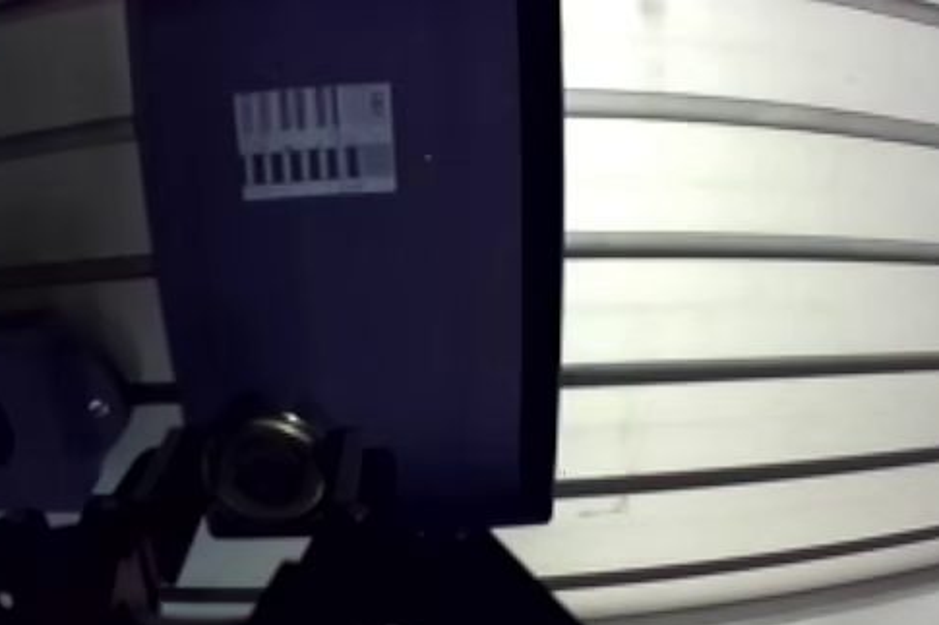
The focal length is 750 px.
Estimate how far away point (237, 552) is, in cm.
30.2
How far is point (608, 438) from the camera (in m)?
0.282
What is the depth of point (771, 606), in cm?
32.0
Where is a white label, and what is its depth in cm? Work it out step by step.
Pixel: (316, 130)
Edges: (238, 146), (391, 137)
Size in pixels = sqrt((391 - 238)^2 + (146 - 137)^2) = 153 px
Physical size ≈ 4.9 cm
Depth = focal length * physical size / size in pixels = 750 * 4.9 / 153 = 24.0 cm
